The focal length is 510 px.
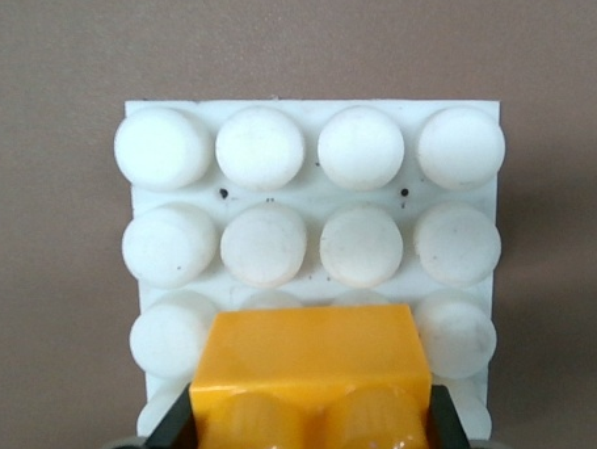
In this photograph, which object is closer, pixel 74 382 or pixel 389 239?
pixel 389 239

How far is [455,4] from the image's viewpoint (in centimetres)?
16.6

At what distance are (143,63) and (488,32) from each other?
0.391ft

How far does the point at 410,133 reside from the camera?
16.8cm

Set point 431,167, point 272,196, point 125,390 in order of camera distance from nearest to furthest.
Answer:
point 431,167 < point 272,196 < point 125,390

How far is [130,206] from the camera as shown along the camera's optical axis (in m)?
0.189

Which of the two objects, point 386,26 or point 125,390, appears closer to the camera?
point 386,26

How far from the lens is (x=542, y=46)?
16.6 cm

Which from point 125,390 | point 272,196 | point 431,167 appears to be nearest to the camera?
point 431,167

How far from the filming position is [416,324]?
0.546 feet

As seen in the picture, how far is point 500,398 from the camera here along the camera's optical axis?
7.52 inches

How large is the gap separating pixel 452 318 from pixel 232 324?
7.0 cm

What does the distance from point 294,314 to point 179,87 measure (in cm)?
8.8

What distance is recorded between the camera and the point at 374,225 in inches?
6.26

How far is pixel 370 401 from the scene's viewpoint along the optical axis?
12.8 centimetres

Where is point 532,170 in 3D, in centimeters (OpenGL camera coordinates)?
(8.3, 1.9, -17.4)

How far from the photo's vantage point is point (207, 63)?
177mm

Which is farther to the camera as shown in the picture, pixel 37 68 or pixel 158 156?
pixel 37 68

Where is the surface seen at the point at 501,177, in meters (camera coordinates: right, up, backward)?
(0.073, 0.017, -0.175)

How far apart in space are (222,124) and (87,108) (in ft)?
0.165

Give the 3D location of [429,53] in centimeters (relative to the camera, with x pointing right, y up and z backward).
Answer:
(4.5, 5.9, -17.0)

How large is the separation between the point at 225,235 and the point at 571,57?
0.133 m

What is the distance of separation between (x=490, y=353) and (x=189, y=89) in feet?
0.445
